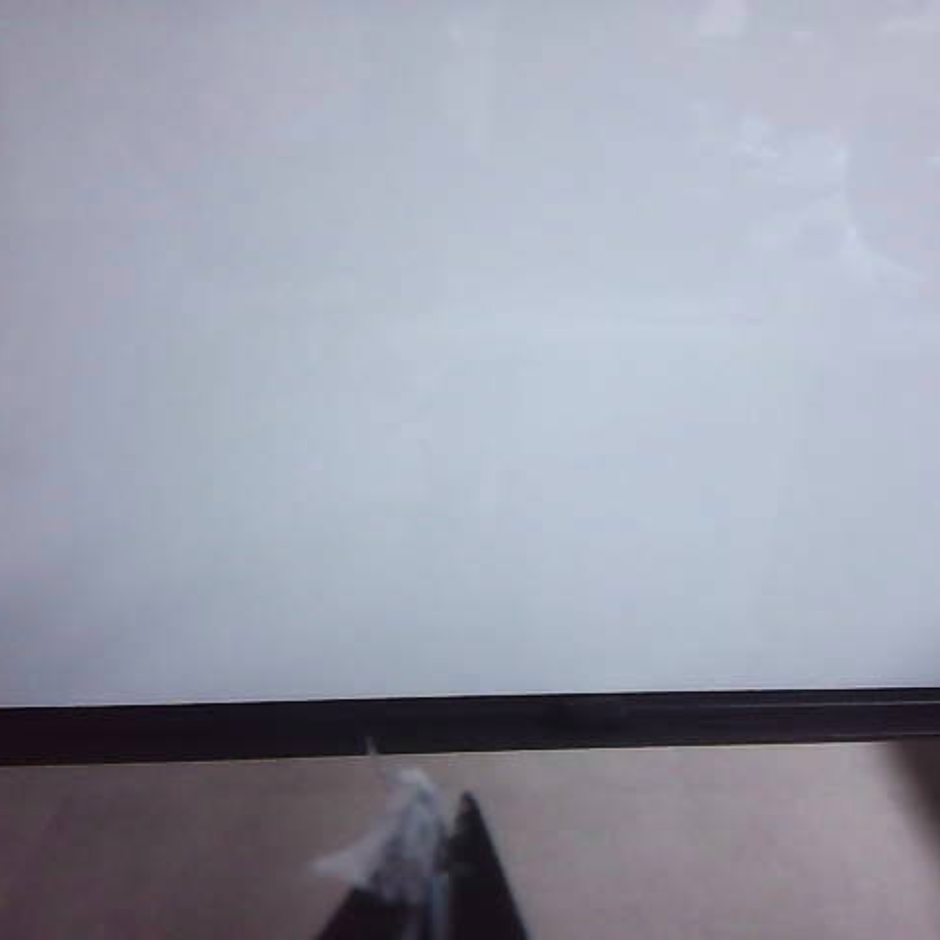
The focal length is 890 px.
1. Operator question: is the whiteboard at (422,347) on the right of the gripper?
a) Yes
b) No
b) No
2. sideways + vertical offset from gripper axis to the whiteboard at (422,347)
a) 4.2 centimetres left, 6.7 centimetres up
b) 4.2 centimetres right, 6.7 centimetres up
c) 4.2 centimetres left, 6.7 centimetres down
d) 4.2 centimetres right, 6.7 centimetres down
c) 4.2 centimetres left, 6.7 centimetres down
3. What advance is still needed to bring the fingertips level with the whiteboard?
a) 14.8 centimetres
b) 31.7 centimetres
b) 31.7 centimetres
